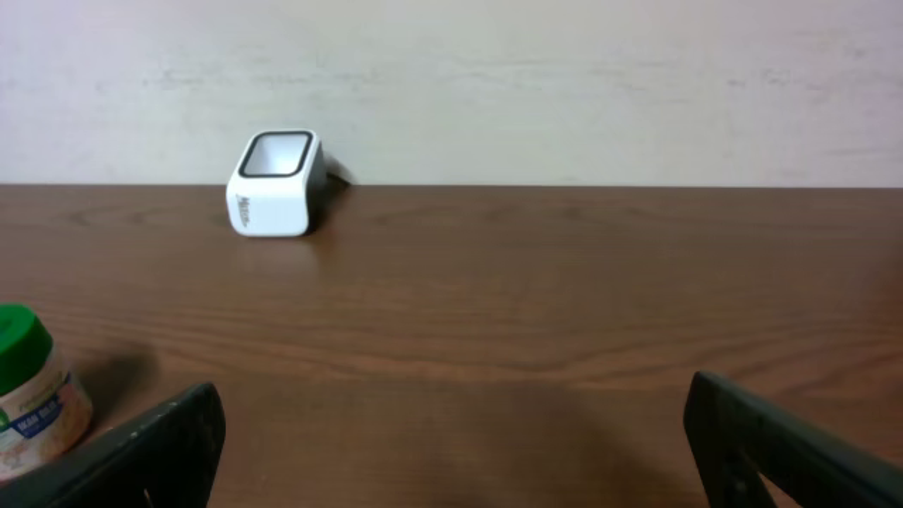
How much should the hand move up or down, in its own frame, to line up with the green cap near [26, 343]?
You'd move 79 millimeters down.
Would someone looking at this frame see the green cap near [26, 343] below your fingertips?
No.
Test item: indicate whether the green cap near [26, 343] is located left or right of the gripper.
I'm going with left.
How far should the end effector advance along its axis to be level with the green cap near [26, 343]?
I'd say 133 millimeters.
